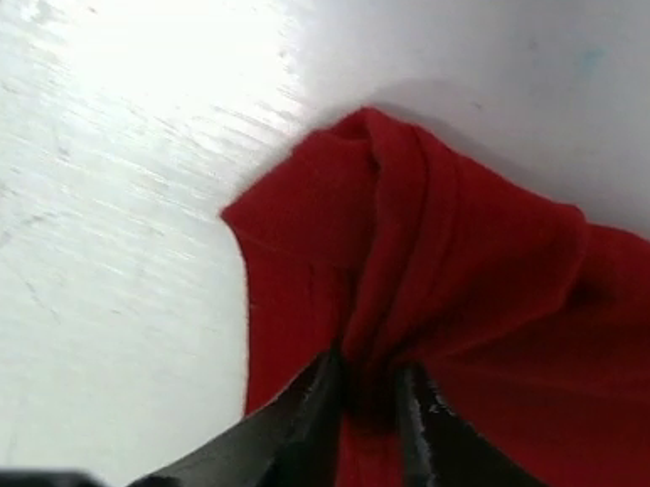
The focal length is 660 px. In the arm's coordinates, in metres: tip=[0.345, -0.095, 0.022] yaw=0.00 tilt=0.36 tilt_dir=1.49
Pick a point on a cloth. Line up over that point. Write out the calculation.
Cloth: at (416, 243)
Where the gripper would land: (368, 366)
Error right in the picture ~ 0.010 m
Error up in the picture ~ 0.031 m
Picture right, in the arm's axes = (cos(yaw), sin(yaw)) = (cos(0.00), sin(0.00)) = (1.000, 0.000)
Picture up, in the arm's axes = (-sin(yaw), cos(yaw)) = (0.000, 1.000)
Move = error right * picture right + error up * picture up = 0.010 * (1.000, 0.000) + 0.031 * (0.000, 1.000) = (0.010, 0.031) m
Target = tip + move = (0.345, -0.095) + (0.010, 0.031) = (0.355, -0.064) m
Distance to move = sqrt(0.010**2 + 0.031**2) = 0.033 m
Lined up already (within 0.02 m)? 0.033 >= 0.02, so no
